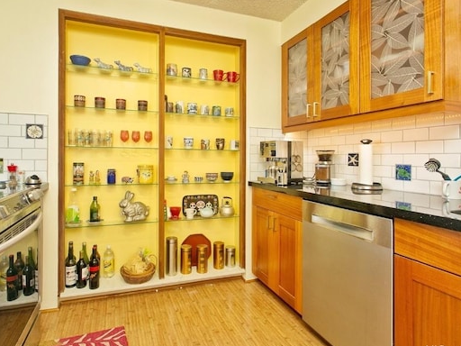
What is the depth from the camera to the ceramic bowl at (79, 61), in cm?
229.5
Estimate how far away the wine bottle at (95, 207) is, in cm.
241.8
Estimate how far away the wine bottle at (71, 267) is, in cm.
224.6
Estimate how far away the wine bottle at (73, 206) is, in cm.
236.3
